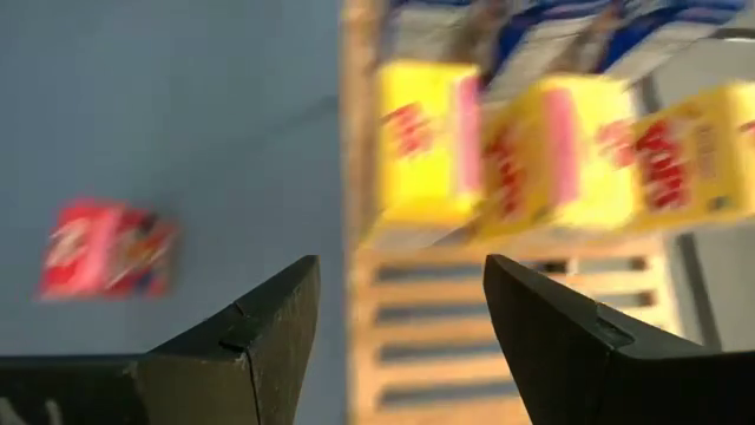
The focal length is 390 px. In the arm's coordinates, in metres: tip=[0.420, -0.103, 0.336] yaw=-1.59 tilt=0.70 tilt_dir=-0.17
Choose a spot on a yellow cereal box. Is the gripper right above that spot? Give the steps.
Yellow cereal box: at (559, 169)
Where the gripper would land: (358, 318)
Error right in the image ≈ 0.080 m
Error up in the image ≈ 0.058 m
Image right, in the arm's axes = (cos(yaw), sin(yaw)) = (cos(-1.59), sin(-1.59)) = (-0.019, -1.000)
Image up, in the arm's axes = (-sin(yaw), cos(yaw)) = (1.000, -0.019)
Move = error right × image right + error up × image up = 0.080 × (-0.019, -1.000) + 0.058 × (1.000, -0.019) = (0.056, -0.081) m
Target = tip + move = (0.420, -0.103) + (0.056, -0.081) = (0.476, -0.184) m
Length of the move = √(0.056² + (-0.081)²) = 0.098 m
Lined up (within 0.02 m)? 0.098 ≥ 0.02, so no
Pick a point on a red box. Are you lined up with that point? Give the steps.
Red box: at (111, 241)
Where the gripper would land: (358, 318)
Error right in the image ≈ -0.193 m
Error up in the image ≈ 0.059 m
Image right, in the arm's axes = (cos(yaw), sin(yaw)) = (cos(-1.59), sin(-1.59)) = (-0.019, -1.000)
Image up, in the arm's axes = (-sin(yaw), cos(yaw)) = (1.000, -0.019)
Move = error right × image right + error up × image up = -0.193 × (-0.019, -1.000) + 0.059 × (1.000, -0.019) = (0.063, 0.192) m
Target = tip + move = (0.420, -0.103) + (0.063, 0.192) = (0.483, 0.089) m
Length of the move = √(0.063² + 0.192²) = 0.202 m
Lined up (within 0.02 m)? 0.202 ≥ 0.02, so no
